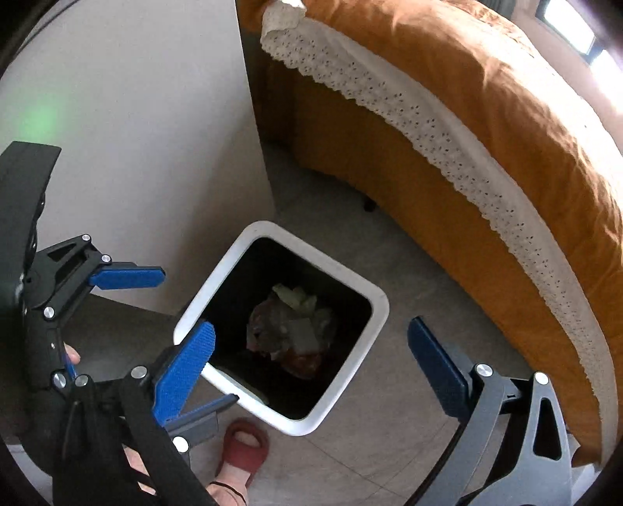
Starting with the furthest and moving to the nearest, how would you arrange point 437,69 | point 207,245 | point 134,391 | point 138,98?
1. point 207,245
2. point 437,69
3. point 138,98
4. point 134,391

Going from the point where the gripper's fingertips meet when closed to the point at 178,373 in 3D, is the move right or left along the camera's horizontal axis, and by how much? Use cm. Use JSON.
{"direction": "left", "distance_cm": 4.9}

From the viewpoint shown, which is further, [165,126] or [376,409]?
[376,409]

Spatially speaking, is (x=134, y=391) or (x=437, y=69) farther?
(x=437, y=69)

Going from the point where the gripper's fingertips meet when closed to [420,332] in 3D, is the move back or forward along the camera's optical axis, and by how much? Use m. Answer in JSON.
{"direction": "back", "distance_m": 0.039}

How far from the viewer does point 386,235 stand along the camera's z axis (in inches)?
26.87

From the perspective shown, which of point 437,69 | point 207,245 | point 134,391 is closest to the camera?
point 134,391

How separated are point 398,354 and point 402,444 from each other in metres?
0.284

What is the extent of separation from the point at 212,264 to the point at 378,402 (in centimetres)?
53.2

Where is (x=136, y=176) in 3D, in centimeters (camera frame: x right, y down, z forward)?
(-18.2, -8.3, 19.2)

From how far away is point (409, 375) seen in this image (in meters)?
0.552

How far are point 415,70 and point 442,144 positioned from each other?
0.308 feet

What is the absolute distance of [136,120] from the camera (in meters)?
0.149

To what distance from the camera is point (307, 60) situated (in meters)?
0.239

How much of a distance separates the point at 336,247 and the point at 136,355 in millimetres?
662

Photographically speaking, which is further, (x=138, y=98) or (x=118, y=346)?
(x=118, y=346)

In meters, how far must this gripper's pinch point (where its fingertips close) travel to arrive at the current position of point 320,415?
0.197

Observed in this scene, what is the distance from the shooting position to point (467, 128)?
193 mm

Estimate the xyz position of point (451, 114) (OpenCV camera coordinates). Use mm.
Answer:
(154, -155, 195)

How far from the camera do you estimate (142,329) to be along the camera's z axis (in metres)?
0.532

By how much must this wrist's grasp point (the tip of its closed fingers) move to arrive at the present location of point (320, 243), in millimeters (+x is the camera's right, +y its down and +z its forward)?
(27, -69, 533)

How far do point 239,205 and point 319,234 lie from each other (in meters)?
0.309

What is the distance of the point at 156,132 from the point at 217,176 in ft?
0.422

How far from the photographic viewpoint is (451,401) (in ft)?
0.201

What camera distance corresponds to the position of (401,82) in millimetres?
204

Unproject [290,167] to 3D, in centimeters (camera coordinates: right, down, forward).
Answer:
(-6.3, -28.7, 73.9)

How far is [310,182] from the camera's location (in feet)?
2.389
